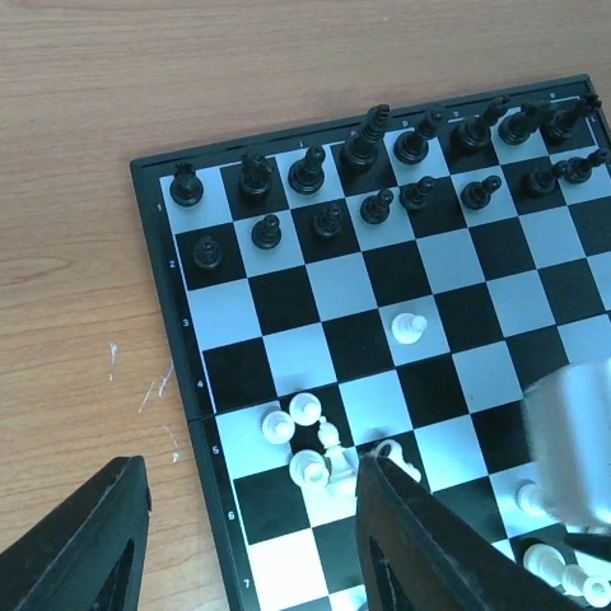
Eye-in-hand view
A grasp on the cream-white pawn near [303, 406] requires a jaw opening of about 1.6 cm.
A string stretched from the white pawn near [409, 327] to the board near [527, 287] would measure 7.5 cm.
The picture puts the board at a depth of 27.2 cm.
